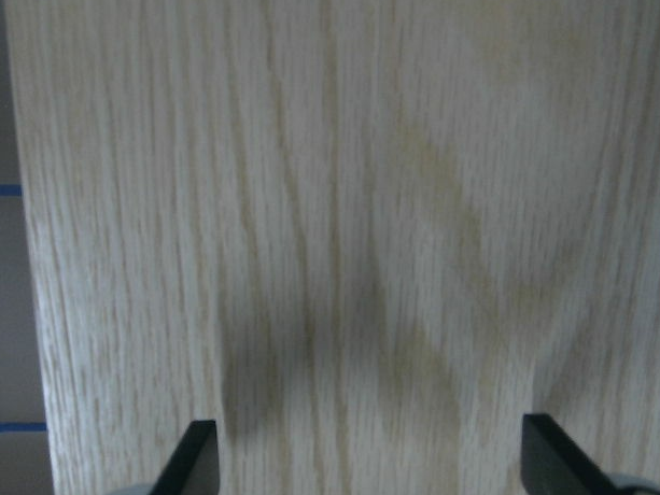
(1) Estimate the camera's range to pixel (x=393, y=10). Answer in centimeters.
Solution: ~14.5 centimeters
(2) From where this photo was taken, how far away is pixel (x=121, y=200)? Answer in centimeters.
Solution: ~15.4 centimeters
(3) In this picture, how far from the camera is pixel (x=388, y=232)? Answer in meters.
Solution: ~0.157 meters
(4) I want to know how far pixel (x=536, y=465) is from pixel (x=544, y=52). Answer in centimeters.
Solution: ~11.8 centimeters
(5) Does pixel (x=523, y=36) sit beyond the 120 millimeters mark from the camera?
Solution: yes
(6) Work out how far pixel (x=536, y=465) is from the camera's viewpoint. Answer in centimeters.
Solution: ~13.6 centimeters
